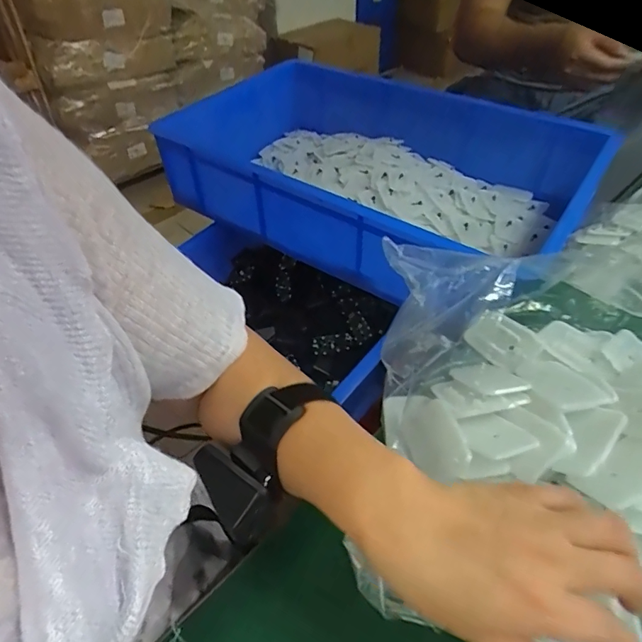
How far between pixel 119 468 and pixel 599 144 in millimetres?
674

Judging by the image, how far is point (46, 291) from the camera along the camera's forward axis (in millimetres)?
183

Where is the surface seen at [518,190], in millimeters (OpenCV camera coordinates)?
(314, -207, 734)

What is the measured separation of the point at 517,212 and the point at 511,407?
1.458ft

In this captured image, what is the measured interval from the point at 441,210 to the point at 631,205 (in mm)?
256

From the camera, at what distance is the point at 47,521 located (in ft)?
0.52

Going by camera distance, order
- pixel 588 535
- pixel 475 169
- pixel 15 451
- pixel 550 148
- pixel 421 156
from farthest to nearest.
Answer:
pixel 421 156
pixel 475 169
pixel 550 148
pixel 588 535
pixel 15 451

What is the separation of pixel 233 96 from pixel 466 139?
0.44 metres

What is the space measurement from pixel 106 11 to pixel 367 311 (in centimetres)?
128.0

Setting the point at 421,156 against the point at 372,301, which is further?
the point at 421,156

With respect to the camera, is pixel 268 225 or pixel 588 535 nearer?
pixel 588 535

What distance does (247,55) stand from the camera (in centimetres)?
165.0

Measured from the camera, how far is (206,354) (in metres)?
0.30

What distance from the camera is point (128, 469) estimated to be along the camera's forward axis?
18.9cm

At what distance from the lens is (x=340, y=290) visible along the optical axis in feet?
2.46

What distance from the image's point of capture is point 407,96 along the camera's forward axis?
742 millimetres

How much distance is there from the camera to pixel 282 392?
11.60 inches

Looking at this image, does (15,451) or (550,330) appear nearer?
(15,451)

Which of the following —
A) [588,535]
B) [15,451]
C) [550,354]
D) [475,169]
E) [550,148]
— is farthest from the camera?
[475,169]

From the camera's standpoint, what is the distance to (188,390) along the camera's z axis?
0.31 metres

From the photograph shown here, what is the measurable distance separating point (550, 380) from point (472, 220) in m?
0.37

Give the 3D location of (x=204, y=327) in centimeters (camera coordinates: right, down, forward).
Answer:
(-7.3, 0.4, 28.9)

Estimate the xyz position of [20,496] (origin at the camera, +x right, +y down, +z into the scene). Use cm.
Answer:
(-10.1, 5.9, 15.4)
